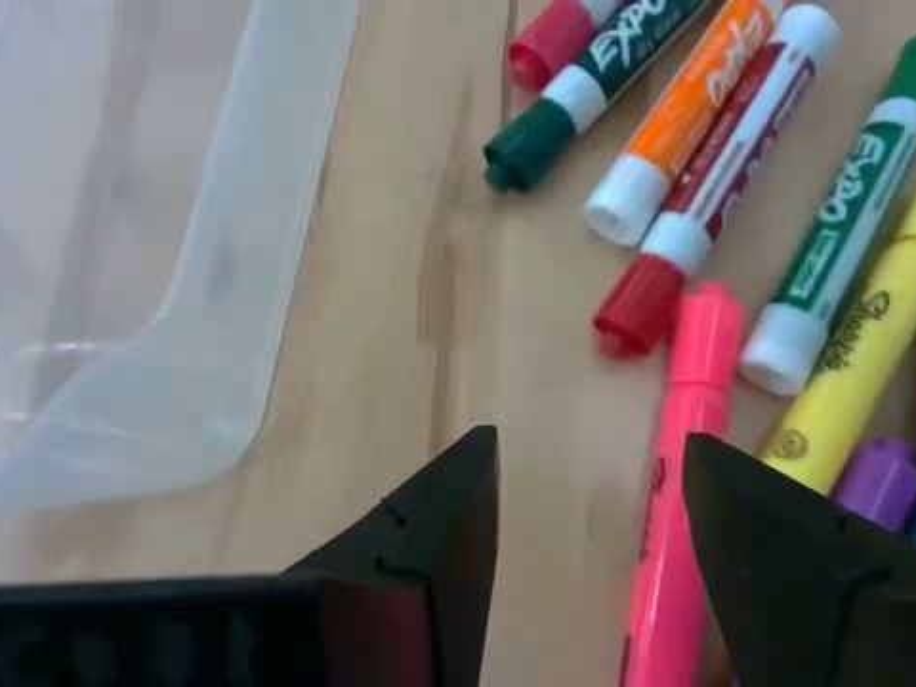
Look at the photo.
how far ahead of the gripper tips is the yellow marker at pixel [873, 325] along its axis
(in inches) Just the number. 2.1
Can you see if the yellow marker at pixel [873, 325] is left of the fingertips? Return a boolean. False
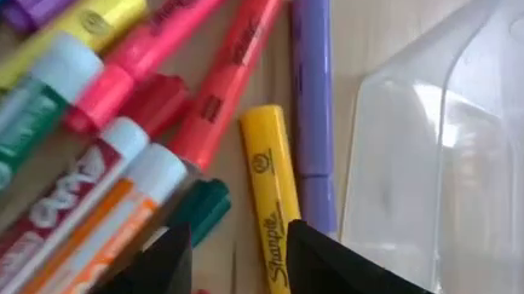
how far ahead of the gripper tips is the yellow marker at pixel [271, 219] along its axis
(in inches) Just the number. 2.1
Can you see if the yellow marker at pixel [271, 219] is left of the fingertips? Return a boolean. False
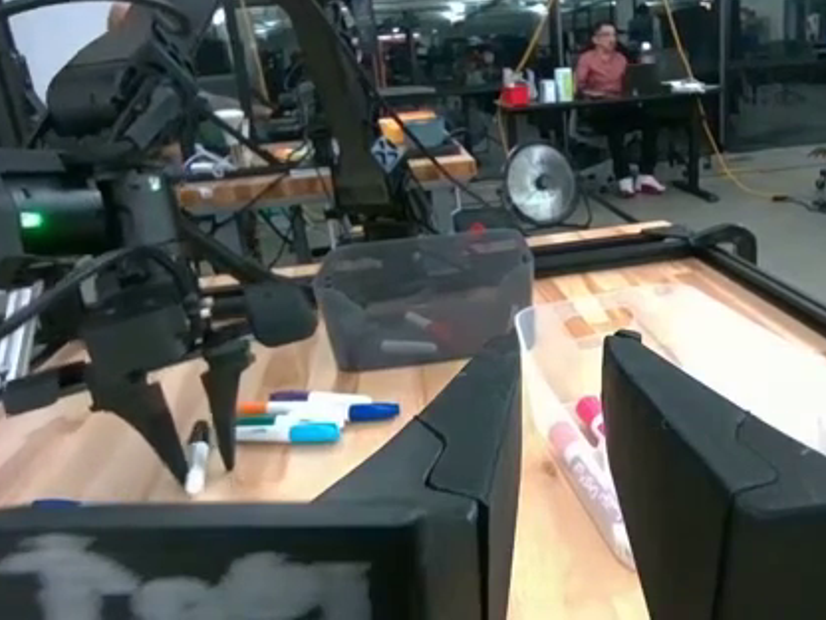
how far ahead of the gripper tips is the thin marker at pixel [197, 462] along its axis
(in inches) Just the number. 10.5
Can you see if the thin marker at pixel [197, 462] is left of the fingertips? Return a boolean. True
